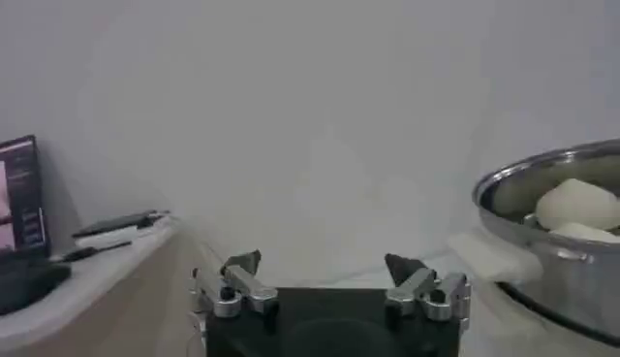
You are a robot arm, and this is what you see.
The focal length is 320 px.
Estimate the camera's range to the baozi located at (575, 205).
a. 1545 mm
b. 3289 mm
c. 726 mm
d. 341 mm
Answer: d
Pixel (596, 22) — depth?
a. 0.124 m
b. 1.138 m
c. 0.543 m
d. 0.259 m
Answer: c
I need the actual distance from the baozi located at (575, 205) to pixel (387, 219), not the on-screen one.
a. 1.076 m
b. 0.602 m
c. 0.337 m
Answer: c
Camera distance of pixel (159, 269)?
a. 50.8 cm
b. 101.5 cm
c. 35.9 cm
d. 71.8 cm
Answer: d
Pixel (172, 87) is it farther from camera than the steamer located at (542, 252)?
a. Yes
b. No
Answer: a
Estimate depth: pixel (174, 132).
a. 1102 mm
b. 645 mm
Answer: b
